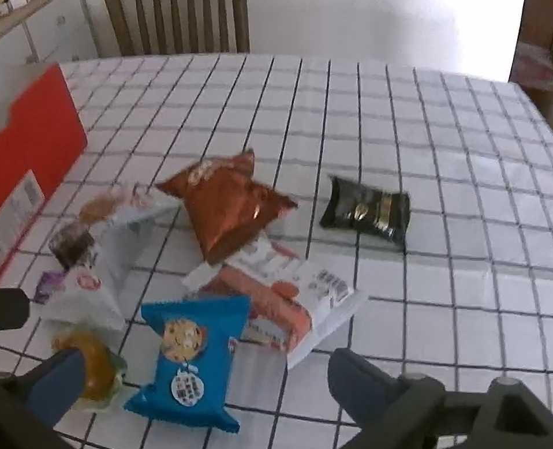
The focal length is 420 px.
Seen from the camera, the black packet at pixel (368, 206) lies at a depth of 31.9 centimeters.
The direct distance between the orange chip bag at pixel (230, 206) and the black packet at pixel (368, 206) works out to 10.4 centimeters.
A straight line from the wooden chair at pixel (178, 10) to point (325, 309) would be 107.6 centimeters long.
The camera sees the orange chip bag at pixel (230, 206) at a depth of 29.8 centimeters.
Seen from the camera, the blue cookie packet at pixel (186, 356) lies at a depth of 22.3 centimeters.
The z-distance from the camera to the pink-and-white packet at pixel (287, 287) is 26.0 centimeters.
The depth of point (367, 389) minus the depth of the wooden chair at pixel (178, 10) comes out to -96.5 centimeters.
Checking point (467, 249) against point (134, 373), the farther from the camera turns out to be point (467, 249).
